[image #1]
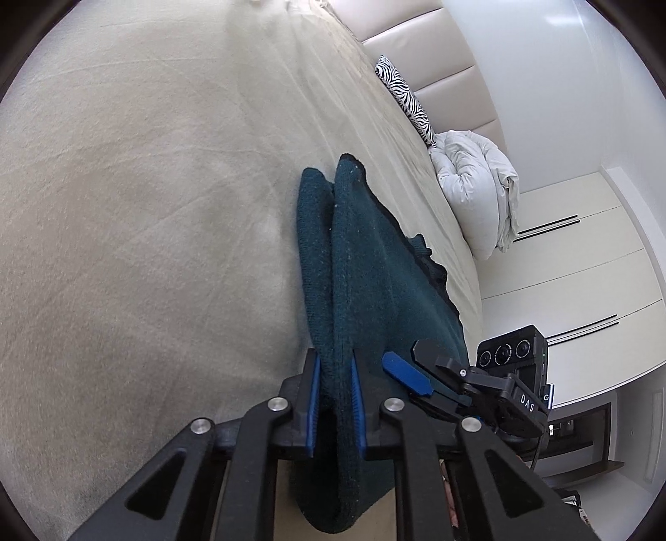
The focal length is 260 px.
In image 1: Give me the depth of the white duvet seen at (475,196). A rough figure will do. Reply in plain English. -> The scene depth at the white duvet seen at (475,196) is 38 inches.
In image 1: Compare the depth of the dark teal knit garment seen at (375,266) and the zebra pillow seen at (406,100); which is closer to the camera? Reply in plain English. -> When the dark teal knit garment seen at (375,266) and the zebra pillow seen at (406,100) are compared by distance to the camera, the closer is the dark teal knit garment.
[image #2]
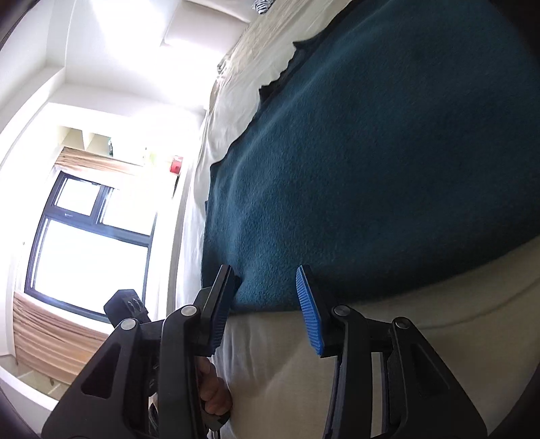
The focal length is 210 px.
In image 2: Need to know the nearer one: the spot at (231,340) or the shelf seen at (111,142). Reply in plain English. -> In the comparison between the spot at (231,340) and the shelf seen at (111,142), the closer to the camera is the spot at (231,340).
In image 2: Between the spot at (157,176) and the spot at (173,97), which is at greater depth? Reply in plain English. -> Given the spot at (157,176) and the spot at (173,97), the farther one from the lens is the spot at (157,176).
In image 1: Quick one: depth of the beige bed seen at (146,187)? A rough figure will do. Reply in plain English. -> The beige bed seen at (146,187) has a depth from the camera of 3 inches.
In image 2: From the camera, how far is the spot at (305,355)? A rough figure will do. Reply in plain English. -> From the lens, the spot at (305,355) is about 5 inches away.
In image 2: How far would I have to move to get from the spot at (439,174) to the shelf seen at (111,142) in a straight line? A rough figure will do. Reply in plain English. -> The spot at (439,174) and the shelf seen at (111,142) sit about 97 inches from each other.
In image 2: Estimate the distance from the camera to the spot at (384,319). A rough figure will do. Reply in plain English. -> The depth of the spot at (384,319) is 3 inches.
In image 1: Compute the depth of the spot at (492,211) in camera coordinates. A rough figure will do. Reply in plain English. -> Seen from the camera, the spot at (492,211) lies at a depth of 40 inches.
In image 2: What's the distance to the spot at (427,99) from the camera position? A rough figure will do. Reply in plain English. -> The distance from the camera to the spot at (427,99) is 3 inches.
